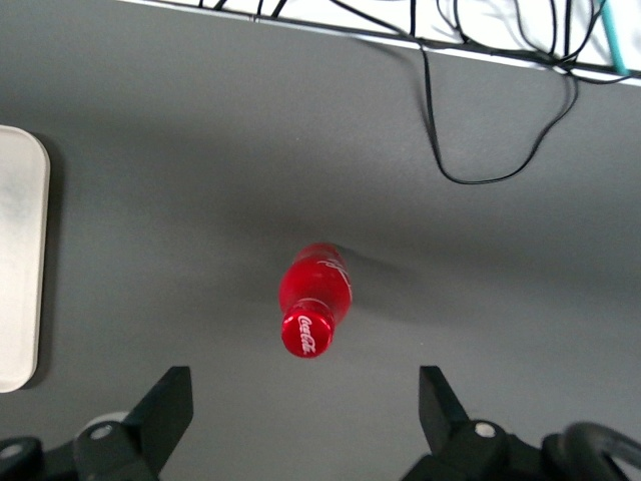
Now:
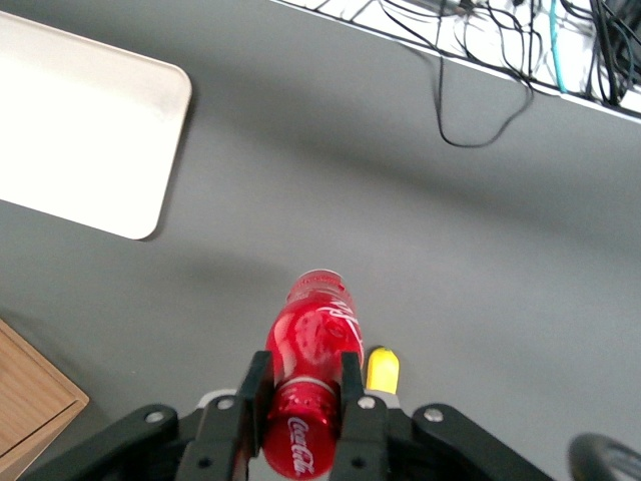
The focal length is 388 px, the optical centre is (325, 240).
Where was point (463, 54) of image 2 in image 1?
[457, 40]
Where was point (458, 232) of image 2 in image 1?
[488, 314]
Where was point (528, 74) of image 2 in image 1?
[564, 55]
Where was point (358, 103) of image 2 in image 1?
[305, 141]
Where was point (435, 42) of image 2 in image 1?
[410, 28]
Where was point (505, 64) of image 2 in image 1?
[525, 45]
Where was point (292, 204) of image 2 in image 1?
[231, 308]
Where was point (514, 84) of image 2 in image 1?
[544, 74]
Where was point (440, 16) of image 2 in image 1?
out of view
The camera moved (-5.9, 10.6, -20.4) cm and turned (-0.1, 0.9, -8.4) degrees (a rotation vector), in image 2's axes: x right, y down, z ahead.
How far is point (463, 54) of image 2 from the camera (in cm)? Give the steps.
In image 1: (457, 40)
Lens distortion: small
With the camera's turn undone = (457, 40) rotated by (0.1, -0.9, 8.4) degrees = (478, 61)
Shift in x = 478 − 463 = 15 px
Pixels from centre = 478 − 325 = 153 px
Depth = (focal length × move right − pixels from centre × move ahead) ÷ shift = (388 × (-5.9) − 153 × (-20.4)) ÷ 15 = (-2289.2 − (-3121.2)) ÷ 15 = 832 ÷ 15 = 55.5 cm
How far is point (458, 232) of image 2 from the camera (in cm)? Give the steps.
In image 1: (488, 314)
Lens distortion: small
With the camera's turn undone = (488, 314) rotated by (0.1, -0.9, 8.4) degrees = (468, 335)
Shift in y = 335 − 232 = 103 px
Pixels from centre = 335 − 240 = 95 px
Depth = (focal length × move down − pixels from centre × move ahead) ÷ shift = (388 × 10.6 − 95 × (-20.4)) ÷ 103 = (4112.8 − (-1938)) ÷ 103 = 6050.8 ÷ 103 = 58.7 cm
